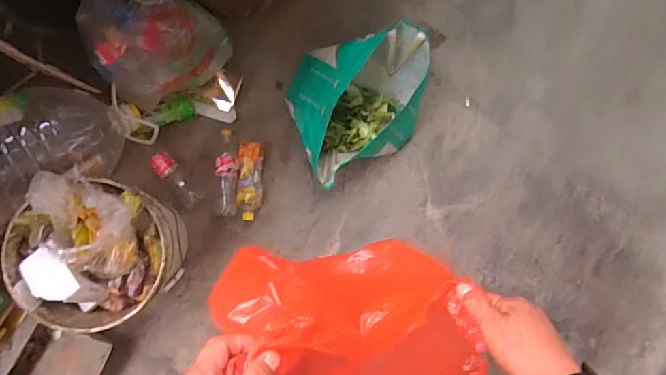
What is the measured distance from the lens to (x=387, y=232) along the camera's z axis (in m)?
1.298

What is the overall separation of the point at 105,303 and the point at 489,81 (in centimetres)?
123.5

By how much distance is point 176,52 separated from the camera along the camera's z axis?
1058mm

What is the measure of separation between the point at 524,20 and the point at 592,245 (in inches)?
30.09

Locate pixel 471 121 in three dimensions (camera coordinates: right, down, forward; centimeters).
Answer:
(43.7, -20.9, 136.7)

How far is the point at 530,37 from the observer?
1.424m

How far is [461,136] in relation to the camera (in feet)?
4.454

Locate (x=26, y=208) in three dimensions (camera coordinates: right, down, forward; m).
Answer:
(-0.576, 0.040, 0.816)

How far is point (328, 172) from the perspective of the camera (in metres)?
1.124

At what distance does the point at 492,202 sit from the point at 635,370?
68.7cm

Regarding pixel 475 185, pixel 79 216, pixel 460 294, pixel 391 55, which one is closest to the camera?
pixel 460 294

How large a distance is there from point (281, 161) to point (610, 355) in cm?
116.8

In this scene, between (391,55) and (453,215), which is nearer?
(391,55)

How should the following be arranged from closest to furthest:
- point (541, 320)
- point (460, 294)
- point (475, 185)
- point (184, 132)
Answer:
point (541, 320)
point (460, 294)
point (184, 132)
point (475, 185)

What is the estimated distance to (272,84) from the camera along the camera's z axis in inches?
50.09

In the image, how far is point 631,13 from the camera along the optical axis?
147.6 cm

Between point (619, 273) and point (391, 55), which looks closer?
point (391, 55)

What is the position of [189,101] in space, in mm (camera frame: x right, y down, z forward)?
(-393, -236, 1190)

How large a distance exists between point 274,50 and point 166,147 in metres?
0.413

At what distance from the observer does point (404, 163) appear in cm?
131.7

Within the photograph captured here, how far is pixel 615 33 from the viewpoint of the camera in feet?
4.744

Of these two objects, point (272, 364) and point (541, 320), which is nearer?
point (272, 364)

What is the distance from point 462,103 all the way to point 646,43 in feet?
2.231
